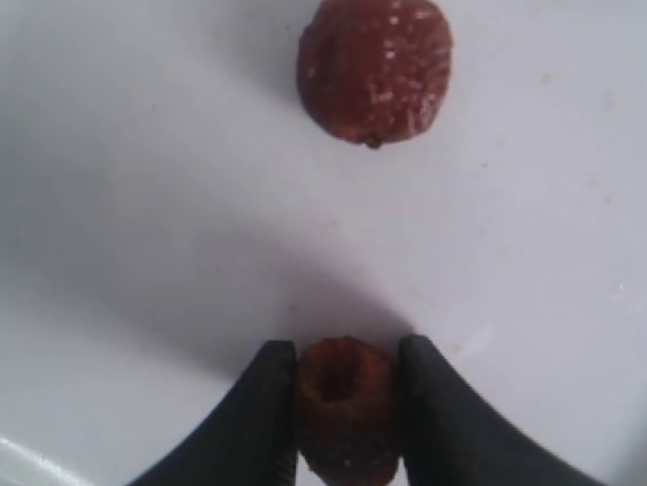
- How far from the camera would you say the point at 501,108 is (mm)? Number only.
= 108
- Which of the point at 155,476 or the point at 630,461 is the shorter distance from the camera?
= point at 155,476
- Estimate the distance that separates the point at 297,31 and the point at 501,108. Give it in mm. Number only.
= 42
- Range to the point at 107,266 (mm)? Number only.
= 130
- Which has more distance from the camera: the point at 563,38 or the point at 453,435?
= point at 563,38
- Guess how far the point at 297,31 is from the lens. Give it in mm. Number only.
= 109
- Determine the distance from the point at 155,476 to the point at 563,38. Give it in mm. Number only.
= 97
